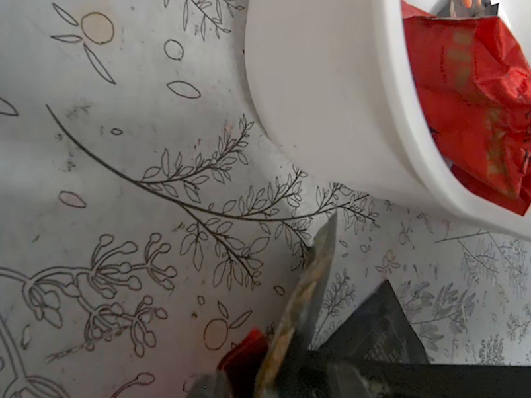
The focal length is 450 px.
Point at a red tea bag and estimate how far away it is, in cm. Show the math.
Pixel: (485, 107)
Edge pixels: (442, 19), (530, 203)
Size in pixels = sqrt((530 - 442)^2 + (203 - 19)^2) = 204 px
Real size ≈ 8.0 cm
Distance = focal length * real size / size in pixels = 450 * 8.0 / 204 = 17.6 cm
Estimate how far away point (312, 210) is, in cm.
16.9
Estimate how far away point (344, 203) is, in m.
0.18
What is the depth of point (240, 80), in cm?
14.8
